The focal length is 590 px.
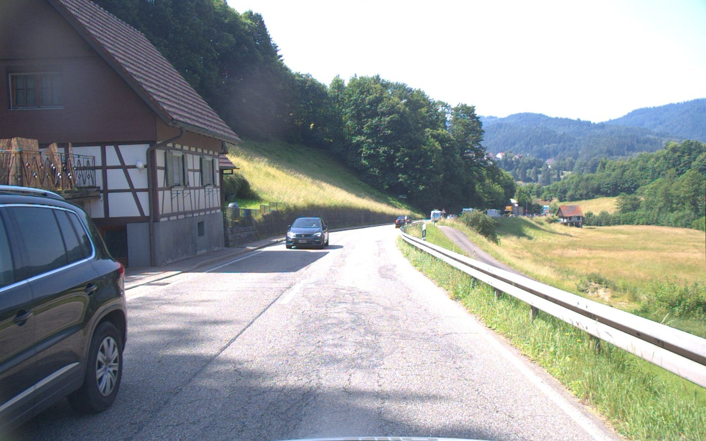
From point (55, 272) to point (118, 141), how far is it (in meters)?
14.7

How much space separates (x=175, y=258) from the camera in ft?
60.8

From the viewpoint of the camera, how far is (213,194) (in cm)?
2370

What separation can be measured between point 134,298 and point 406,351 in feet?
10.3

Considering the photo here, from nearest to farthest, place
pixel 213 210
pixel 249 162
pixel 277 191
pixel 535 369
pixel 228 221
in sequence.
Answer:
pixel 535 369, pixel 213 210, pixel 228 221, pixel 277 191, pixel 249 162

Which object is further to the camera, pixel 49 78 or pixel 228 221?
pixel 228 221

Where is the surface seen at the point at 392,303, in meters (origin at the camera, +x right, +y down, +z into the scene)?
(0.60, 1.49, 10.69)

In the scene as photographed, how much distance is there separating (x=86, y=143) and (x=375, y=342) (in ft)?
43.3

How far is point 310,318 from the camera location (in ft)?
29.3

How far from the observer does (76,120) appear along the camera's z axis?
17.1 metres

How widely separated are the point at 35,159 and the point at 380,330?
10355mm

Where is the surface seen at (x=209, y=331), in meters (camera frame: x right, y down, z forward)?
(-1.98, 1.45, 7.87)

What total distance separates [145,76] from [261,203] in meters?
28.1

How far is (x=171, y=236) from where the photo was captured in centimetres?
1816

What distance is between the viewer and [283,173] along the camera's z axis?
72.3 metres

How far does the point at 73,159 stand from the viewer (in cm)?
1603

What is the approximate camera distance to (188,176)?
797 inches

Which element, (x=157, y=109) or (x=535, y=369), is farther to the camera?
(x=157, y=109)

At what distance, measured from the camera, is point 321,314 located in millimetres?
9450

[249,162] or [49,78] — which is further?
[249,162]

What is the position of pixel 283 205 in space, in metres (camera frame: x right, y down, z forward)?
(-5.91, -0.83, 46.43)

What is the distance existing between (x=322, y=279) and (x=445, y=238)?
161 ft

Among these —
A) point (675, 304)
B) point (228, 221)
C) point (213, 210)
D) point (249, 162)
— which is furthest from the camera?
point (249, 162)
